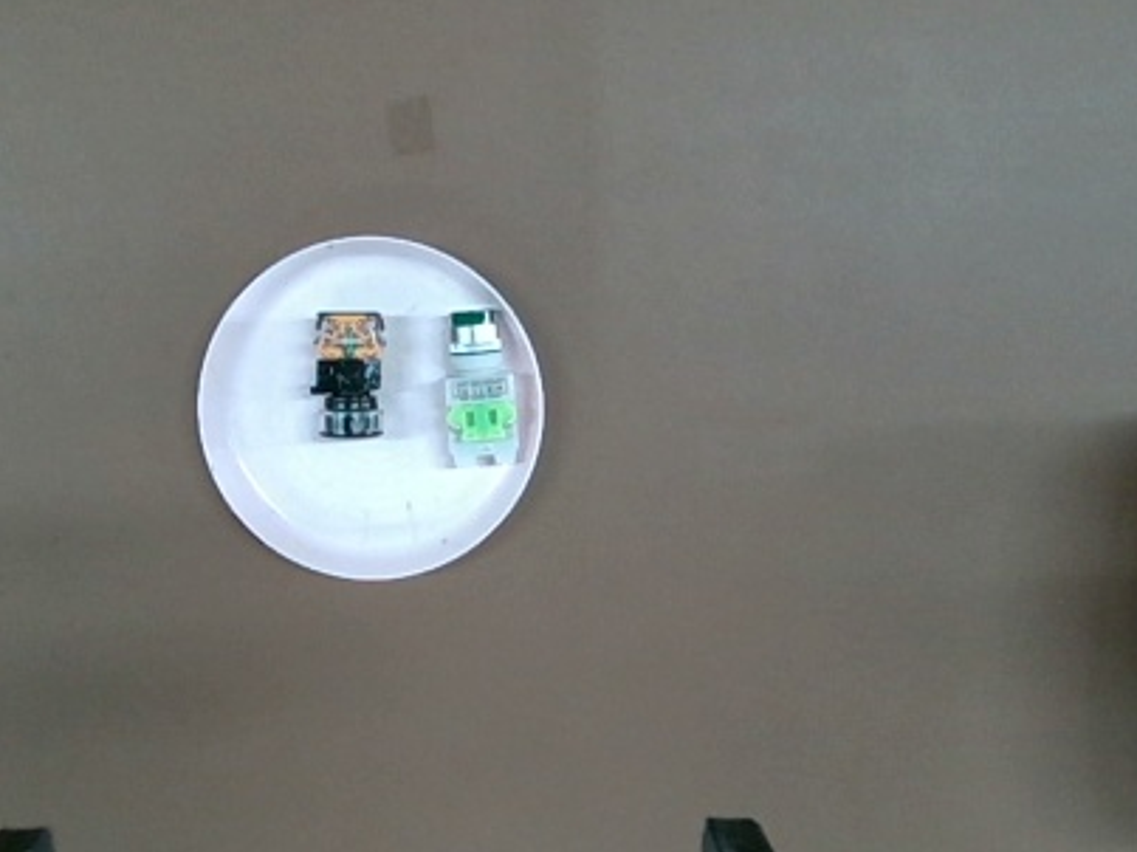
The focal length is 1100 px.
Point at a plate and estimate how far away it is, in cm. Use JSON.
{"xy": [252, 461], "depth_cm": 60.3}
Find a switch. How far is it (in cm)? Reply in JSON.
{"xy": [354, 379], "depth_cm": 57.2}
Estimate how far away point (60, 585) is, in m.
0.613
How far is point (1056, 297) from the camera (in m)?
0.595
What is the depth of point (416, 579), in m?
0.614
